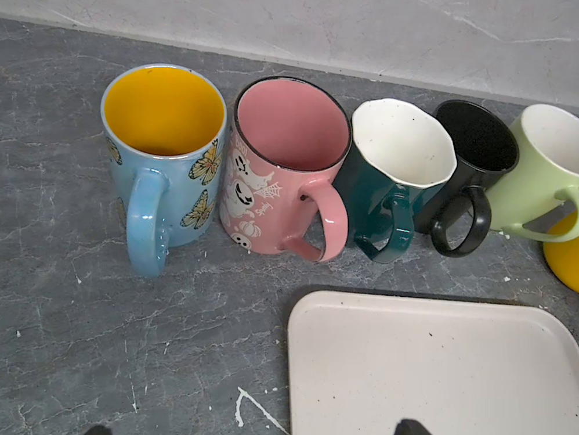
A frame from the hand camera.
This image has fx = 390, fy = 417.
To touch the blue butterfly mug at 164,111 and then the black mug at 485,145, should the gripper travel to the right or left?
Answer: Right
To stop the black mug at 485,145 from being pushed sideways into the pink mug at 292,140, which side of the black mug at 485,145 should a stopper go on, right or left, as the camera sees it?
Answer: Left
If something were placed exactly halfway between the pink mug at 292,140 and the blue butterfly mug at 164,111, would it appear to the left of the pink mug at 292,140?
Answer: Yes
